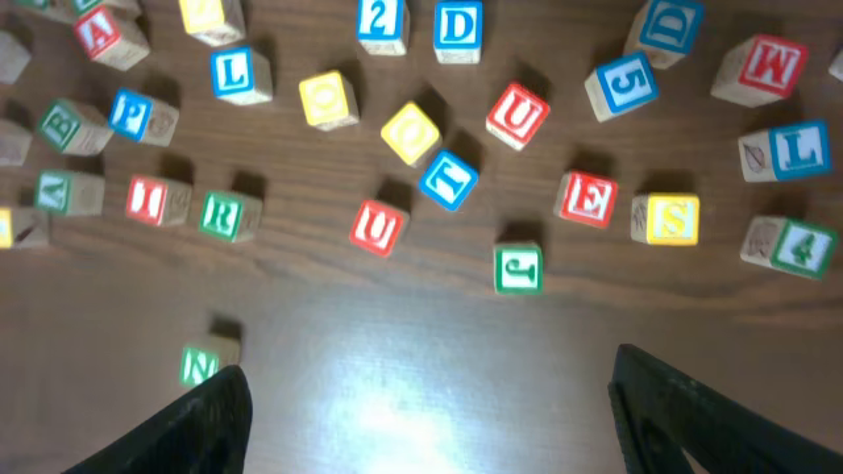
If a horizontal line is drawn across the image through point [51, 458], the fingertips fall above it.
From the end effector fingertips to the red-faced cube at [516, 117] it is 21.8 centimetres.
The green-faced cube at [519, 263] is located 19.7 centimetres from the end effector's fingertips.
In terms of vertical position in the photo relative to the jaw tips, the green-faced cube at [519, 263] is further up.
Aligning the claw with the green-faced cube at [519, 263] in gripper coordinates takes 6.6 centimetres right and 6.2 centimetres down.
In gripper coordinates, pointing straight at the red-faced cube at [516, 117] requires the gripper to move up.
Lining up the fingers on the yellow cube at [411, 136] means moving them 0.5 centimetres left and 1.3 centimetres up.
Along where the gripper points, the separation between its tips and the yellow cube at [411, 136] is 21.2 centimetres.
